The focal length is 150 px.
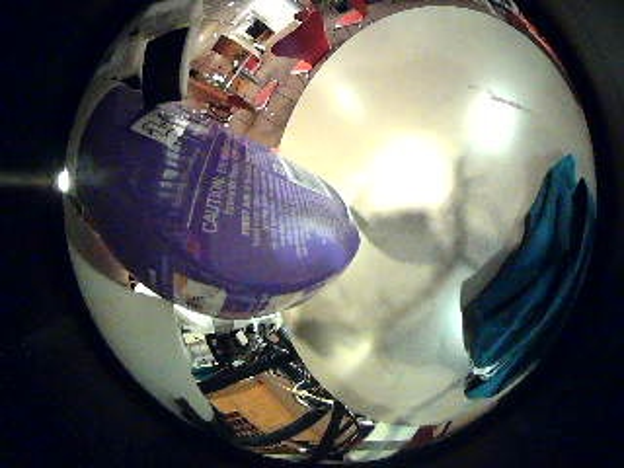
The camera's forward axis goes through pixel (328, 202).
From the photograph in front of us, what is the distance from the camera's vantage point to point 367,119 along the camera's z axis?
0.591 feet

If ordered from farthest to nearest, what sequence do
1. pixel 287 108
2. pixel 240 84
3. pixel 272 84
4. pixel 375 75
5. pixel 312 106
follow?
pixel 240 84 → pixel 287 108 → pixel 272 84 → pixel 312 106 → pixel 375 75

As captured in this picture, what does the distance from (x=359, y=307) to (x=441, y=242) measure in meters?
0.108

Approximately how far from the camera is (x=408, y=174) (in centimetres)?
13.9

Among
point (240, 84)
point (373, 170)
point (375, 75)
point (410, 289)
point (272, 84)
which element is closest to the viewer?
point (410, 289)

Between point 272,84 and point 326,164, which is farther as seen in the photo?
point 272,84

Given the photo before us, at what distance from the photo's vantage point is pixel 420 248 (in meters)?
0.119

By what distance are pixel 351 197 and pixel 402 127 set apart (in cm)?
10.3

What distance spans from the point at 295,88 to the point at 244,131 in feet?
4.451

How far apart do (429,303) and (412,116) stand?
0.201 meters

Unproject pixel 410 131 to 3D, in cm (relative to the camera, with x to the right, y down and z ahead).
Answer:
(9.1, -7.4, 14.5)

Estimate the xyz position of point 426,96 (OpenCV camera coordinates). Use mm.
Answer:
(120, -126, 139)

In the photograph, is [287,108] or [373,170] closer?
[373,170]

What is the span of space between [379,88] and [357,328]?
12.50 inches

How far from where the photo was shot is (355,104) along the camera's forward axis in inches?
7.76

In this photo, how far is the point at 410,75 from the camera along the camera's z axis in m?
0.155

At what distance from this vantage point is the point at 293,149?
0.257 metres

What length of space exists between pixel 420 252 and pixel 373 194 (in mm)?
77

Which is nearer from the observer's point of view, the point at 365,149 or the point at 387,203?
the point at 387,203

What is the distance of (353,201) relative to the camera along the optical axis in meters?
0.168

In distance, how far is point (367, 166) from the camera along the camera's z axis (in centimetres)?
16.7

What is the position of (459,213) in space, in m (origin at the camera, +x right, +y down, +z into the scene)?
(0.117, 0.015, 0.105)

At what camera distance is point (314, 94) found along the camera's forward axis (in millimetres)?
265
